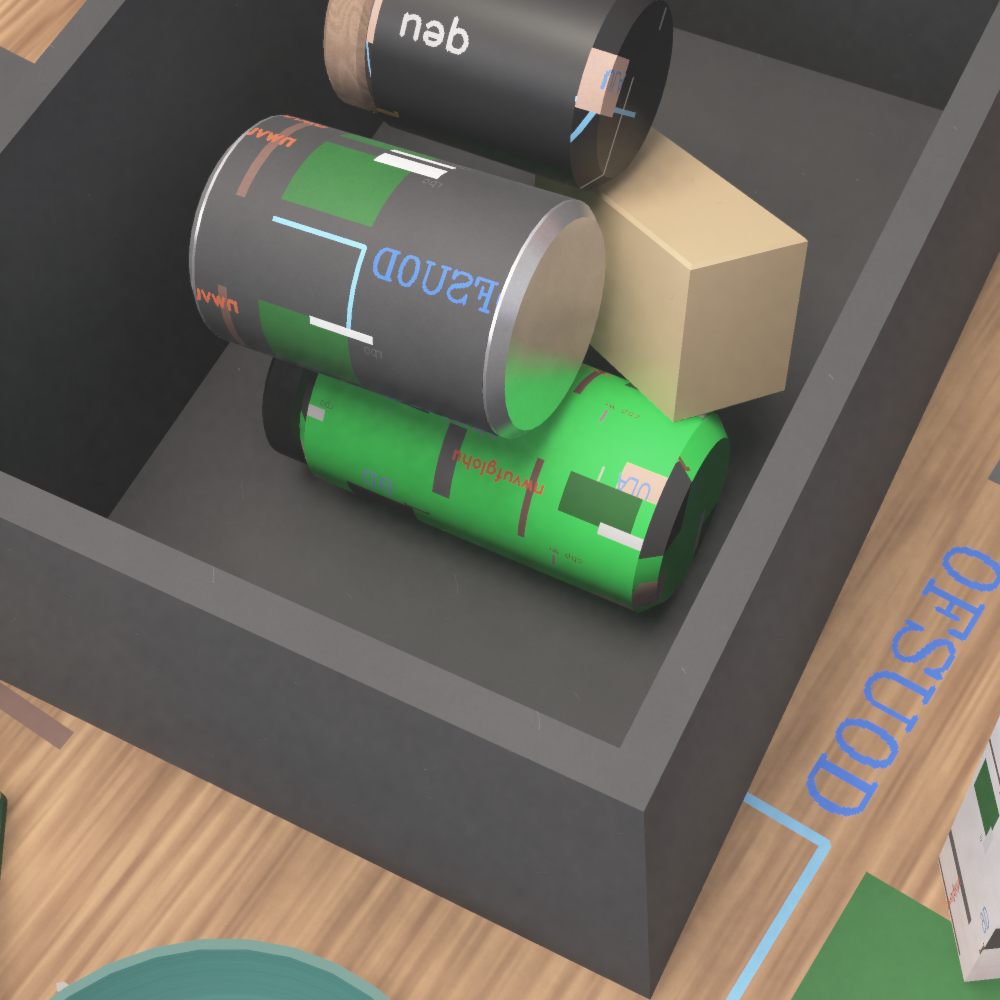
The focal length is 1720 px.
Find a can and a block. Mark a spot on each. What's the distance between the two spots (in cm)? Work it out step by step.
Can: pixel (398, 272), depth: about 49.2 cm
Block: pixel (692, 283), depth: about 51.5 cm
Gap across the image: about 8.7 cm
Depth gap = 51.5 - 49.2 = 2.3 cm
Straight-line distance = sqrt(gap across the image^2 + depth gap^2) = sqrt(8.7^2 + 2.3^2) = 9.0 cm
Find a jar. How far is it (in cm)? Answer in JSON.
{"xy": [530, 493], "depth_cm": 54.7}
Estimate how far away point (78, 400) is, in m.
0.58
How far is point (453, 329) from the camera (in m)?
0.49
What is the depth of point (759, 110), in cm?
69.5
